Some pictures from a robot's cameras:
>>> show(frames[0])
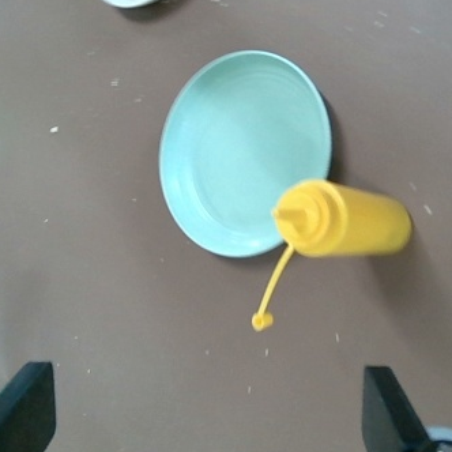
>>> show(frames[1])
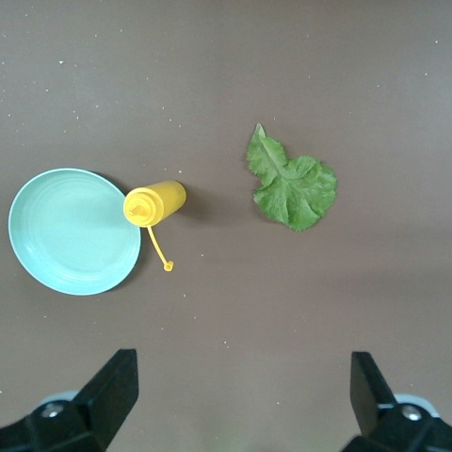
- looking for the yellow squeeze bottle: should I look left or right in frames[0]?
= right
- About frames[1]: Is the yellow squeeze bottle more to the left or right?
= left
